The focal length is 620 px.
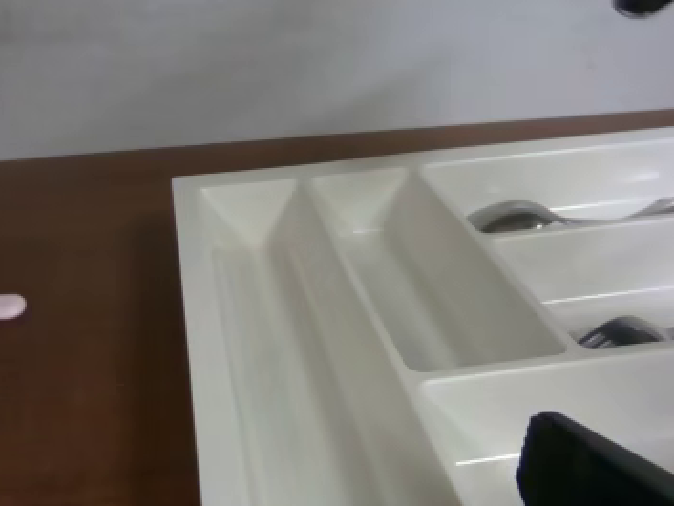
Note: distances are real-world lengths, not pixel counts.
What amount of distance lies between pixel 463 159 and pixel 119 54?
312mm

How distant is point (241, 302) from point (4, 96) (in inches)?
12.83

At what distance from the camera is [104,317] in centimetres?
37.3

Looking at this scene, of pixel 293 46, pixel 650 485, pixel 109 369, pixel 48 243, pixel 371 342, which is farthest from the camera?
pixel 293 46

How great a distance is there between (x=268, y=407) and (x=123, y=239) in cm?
19.6

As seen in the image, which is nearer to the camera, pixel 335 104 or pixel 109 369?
pixel 109 369

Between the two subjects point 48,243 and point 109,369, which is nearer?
point 109,369

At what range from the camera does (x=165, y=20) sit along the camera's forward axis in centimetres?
52.6

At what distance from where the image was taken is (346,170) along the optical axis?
44.9 cm

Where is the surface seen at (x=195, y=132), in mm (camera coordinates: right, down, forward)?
(-138, -117, 586)

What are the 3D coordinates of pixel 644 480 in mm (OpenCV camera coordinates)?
(34, 26, 78)

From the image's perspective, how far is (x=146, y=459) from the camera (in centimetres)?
29.0

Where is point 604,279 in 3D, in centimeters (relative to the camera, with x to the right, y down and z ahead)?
(16.0, 1.6, 41.1)

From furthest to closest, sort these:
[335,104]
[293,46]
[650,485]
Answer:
[335,104] → [293,46] → [650,485]

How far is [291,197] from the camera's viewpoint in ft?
1.44

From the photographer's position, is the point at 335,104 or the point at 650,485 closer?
the point at 650,485

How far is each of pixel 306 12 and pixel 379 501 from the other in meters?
0.43

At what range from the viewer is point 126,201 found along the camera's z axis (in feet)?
1.63

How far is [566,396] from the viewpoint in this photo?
0.30 metres

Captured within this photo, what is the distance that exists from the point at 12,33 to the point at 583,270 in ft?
1.59

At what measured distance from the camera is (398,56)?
595 millimetres

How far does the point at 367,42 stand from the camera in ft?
1.91

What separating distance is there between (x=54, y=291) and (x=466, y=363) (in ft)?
0.86
